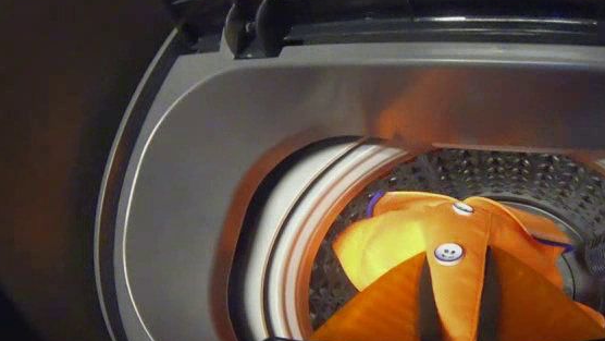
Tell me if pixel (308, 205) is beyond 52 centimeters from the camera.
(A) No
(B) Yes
(A)
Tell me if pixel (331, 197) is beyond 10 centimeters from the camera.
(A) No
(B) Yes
(B)
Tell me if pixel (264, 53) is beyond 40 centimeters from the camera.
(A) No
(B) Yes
(A)
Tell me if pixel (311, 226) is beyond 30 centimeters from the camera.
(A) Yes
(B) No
(B)
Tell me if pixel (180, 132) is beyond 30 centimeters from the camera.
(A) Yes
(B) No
(B)
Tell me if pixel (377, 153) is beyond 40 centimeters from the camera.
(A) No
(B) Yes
(A)
